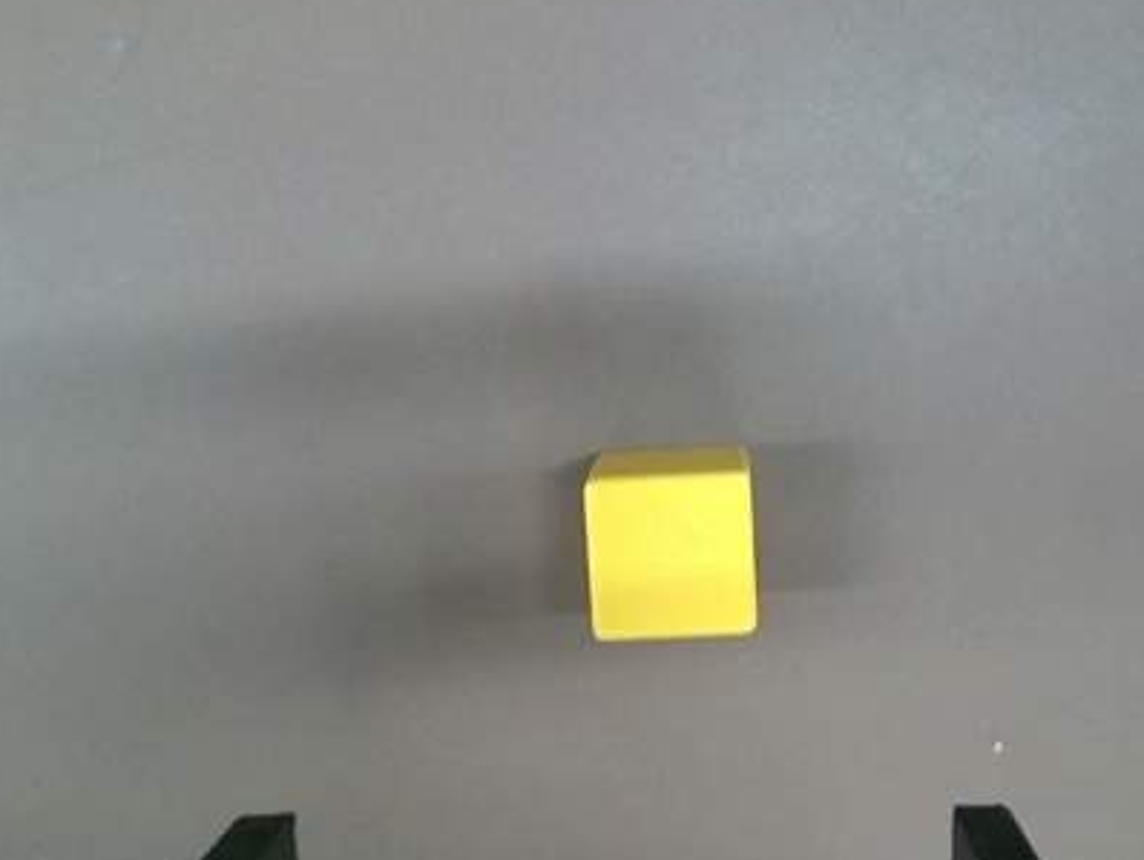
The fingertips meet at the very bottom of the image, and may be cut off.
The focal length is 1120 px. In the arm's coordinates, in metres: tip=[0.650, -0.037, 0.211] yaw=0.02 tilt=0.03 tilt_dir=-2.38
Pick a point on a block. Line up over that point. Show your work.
Block: at (671, 542)
Going straight down, the gripper lands at: (669, 550)
Error right in the picture ≈ 0.001 m
Error up in the picture ≈ 0.003 m
Picture right, in the arm's axes = (cos(yaw), sin(yaw)) = (cos(0.02), sin(0.02)) = (1.000, 0.020)
Picture up, in the arm's axes = (-sin(yaw), cos(yaw)) = (-0.020, 1.000)
Move = error right × picture right + error up × picture up = 0.001 × (1.000, 0.020) + 0.003 × (-0.020, 1.000) = (0.001, 0.003) m
Target = tip + move = (0.650, -0.037) + (0.001, 0.003) = (0.651, -0.034) m
Length of the move = √(0.001² + 0.003²) = 0.003 m
Lined up to begin with (within 0.02 m)? 0.003 < 0.02, so yes
